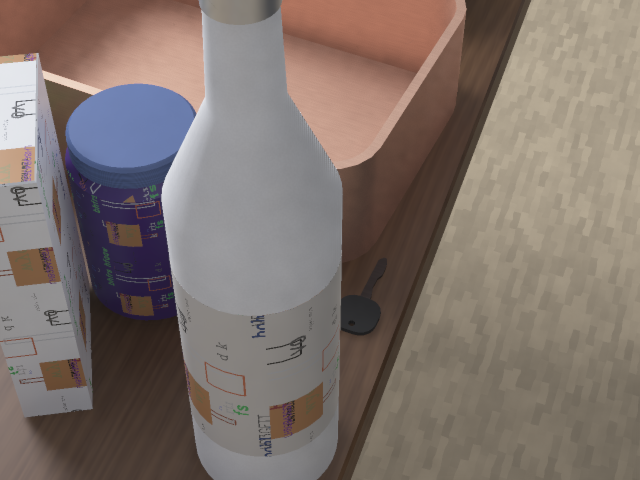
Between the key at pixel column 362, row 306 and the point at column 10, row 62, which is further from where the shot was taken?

key at pixel column 362, row 306

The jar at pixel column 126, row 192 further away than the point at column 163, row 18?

No

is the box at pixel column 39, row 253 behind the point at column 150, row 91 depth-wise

No

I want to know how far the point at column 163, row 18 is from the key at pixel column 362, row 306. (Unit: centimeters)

30.6

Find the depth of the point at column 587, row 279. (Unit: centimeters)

165.2

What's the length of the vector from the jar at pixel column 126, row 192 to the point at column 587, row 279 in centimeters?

114.4

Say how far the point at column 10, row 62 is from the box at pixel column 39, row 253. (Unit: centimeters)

9.6

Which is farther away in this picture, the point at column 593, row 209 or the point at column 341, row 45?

point at column 593, row 209

